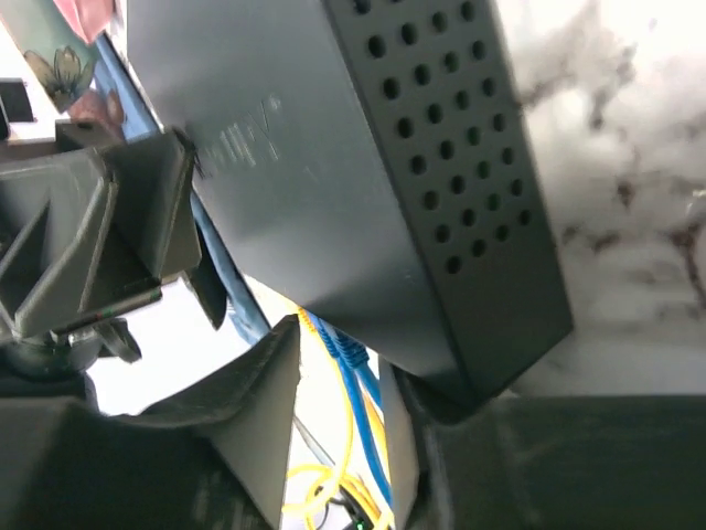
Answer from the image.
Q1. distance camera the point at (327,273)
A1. approximately 10.0 centimeters

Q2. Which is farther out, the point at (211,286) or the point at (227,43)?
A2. the point at (211,286)

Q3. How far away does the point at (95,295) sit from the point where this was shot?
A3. approximately 18.1 centimeters

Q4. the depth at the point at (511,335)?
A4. approximately 7.0 centimeters

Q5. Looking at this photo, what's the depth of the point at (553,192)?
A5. approximately 6.6 centimeters

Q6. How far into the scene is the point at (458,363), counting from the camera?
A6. approximately 6.9 centimeters

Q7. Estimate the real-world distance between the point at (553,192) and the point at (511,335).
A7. approximately 2.3 centimeters

